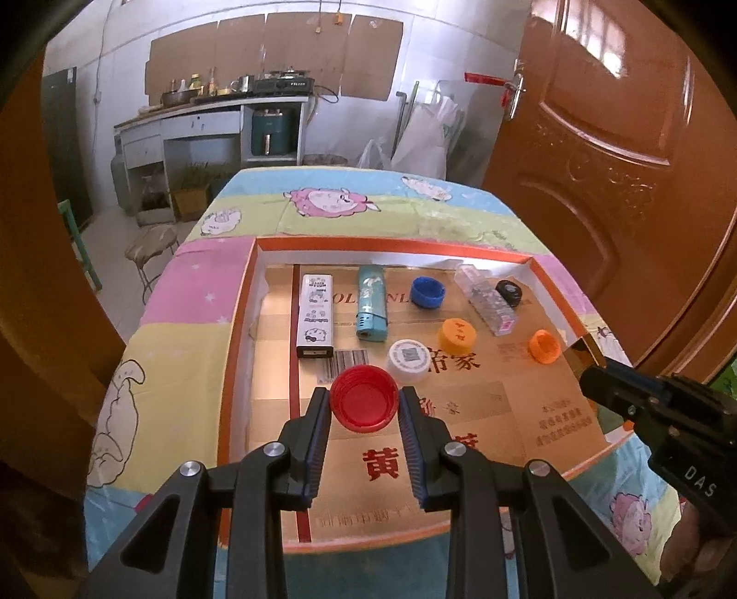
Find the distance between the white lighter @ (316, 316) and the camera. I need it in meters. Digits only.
0.200
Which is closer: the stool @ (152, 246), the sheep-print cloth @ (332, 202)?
sheep-print cloth
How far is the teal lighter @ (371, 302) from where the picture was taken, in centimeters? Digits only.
21.5
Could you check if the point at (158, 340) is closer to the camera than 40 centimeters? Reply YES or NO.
YES
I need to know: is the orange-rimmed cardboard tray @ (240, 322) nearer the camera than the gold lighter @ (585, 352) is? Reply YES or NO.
NO
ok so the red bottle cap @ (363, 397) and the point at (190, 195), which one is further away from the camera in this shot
point at (190, 195)
